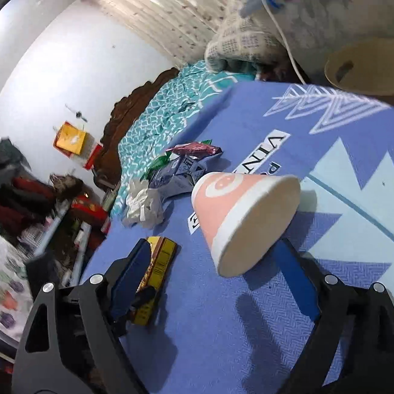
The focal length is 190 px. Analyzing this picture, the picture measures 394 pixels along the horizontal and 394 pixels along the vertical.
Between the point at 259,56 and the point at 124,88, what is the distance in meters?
2.098

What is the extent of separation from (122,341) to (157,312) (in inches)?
4.51

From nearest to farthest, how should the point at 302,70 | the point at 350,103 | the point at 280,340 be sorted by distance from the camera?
the point at 280,340 → the point at 350,103 → the point at 302,70

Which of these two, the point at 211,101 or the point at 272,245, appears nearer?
the point at 272,245

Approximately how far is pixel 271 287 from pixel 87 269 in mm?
924

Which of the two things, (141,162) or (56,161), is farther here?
(56,161)

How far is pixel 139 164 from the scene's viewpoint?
1.106 meters

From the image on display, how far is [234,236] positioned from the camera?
101mm

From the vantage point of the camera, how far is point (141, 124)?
6.228 ft

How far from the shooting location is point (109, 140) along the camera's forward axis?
2078 mm

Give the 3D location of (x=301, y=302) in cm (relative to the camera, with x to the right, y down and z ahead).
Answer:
(4.8, 5.0, 6.7)

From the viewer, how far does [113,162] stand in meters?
2.170

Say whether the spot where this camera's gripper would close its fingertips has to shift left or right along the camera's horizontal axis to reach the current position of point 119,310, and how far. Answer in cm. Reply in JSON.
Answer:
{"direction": "left", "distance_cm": 4.8}

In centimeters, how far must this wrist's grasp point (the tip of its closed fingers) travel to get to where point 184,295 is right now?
8.8

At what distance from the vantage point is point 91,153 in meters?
2.072

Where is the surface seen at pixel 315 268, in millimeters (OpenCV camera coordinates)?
(56, 35, 72)

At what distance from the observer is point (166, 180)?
11.65 inches

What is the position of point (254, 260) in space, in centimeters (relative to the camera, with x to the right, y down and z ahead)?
(4.0, 4.5, 12.3)

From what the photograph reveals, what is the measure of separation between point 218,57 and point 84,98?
2.106 m

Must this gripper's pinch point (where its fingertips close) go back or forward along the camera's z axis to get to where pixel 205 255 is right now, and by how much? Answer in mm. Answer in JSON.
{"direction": "forward", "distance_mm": 60}

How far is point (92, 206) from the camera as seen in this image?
6.575ft

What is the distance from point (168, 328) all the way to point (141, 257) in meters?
0.127

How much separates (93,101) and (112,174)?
99.5 centimetres

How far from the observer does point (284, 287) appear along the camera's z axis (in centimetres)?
10.6

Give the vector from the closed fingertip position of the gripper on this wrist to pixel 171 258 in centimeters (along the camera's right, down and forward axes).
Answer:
(-4.6, 4.5, 10.6)

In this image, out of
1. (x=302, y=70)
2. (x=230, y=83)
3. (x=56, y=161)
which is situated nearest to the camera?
(x=302, y=70)

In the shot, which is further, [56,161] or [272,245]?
[56,161]
